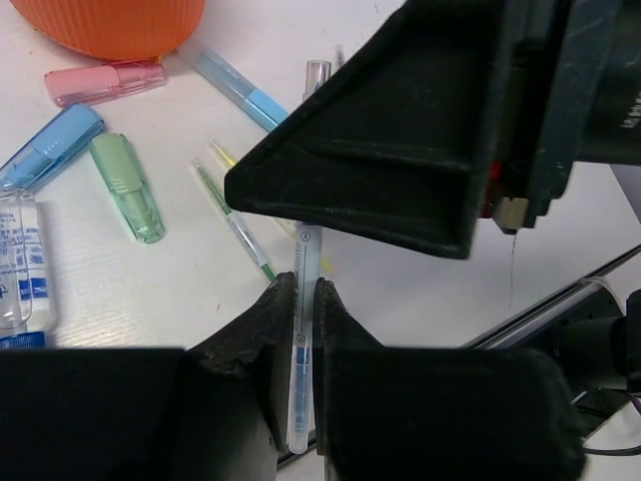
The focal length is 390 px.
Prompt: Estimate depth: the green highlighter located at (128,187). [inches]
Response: The depth is 10.9 in.

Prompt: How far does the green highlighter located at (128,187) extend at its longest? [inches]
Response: I'd put the green highlighter located at (128,187) at 3.4 in.

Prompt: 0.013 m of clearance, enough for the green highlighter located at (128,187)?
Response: nope

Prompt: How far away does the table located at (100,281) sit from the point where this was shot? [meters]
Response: 0.265 m from the camera.

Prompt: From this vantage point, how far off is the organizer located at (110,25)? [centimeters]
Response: I'd estimate 26.2 cm.

